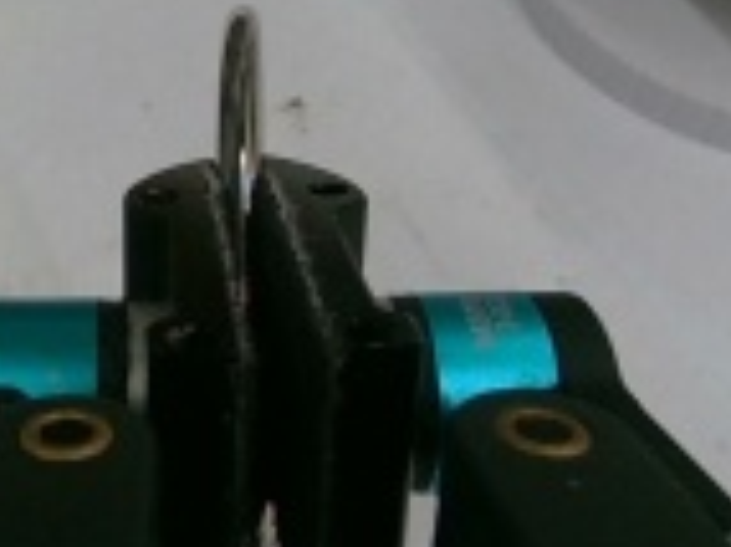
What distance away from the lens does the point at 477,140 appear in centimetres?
31.9

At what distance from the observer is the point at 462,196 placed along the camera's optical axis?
1.018 feet

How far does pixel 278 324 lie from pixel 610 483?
0.101 feet

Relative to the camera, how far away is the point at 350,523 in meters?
0.09

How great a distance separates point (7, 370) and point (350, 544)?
0.03 meters

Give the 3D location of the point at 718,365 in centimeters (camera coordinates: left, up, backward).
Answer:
(-8.0, -2.1, -28.8)

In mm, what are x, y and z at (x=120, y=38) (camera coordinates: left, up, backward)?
(76, 73, -335)

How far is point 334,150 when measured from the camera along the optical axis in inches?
12.42

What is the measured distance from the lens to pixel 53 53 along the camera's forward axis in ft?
1.09

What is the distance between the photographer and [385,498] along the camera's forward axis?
0.09 m

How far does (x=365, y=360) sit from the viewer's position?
81mm

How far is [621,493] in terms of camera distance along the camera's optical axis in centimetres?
6.9

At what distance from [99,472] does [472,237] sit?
243 mm

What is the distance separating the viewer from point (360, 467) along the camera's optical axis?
0.08 m

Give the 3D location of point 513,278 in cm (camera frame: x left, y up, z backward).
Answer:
(-3.6, -0.1, -29.9)

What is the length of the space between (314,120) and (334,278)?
237mm

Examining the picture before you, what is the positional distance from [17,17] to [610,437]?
1.008ft

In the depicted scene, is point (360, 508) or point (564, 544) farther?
point (360, 508)
